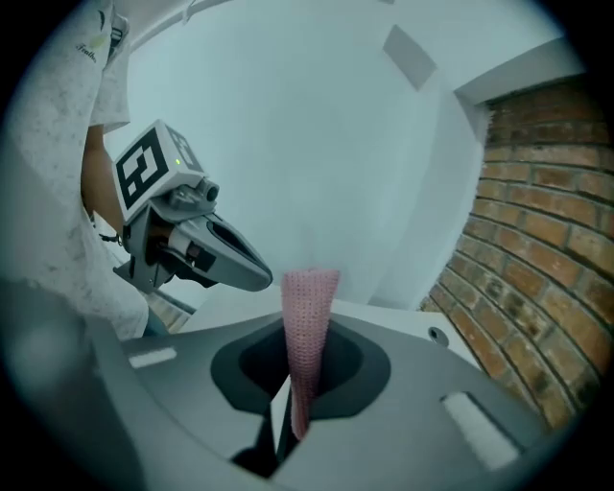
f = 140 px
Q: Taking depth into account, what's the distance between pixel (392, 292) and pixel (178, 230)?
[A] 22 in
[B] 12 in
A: [A]
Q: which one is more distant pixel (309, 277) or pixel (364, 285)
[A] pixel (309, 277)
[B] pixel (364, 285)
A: [B]
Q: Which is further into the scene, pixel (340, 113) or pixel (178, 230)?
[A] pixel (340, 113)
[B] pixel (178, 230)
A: [A]
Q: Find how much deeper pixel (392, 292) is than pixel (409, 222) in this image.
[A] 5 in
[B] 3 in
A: [B]
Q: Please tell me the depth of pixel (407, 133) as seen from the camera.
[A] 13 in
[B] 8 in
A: [A]
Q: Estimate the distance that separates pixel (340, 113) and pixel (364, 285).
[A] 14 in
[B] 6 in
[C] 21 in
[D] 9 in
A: [C]
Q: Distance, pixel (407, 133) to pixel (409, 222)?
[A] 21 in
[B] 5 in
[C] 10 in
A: [C]
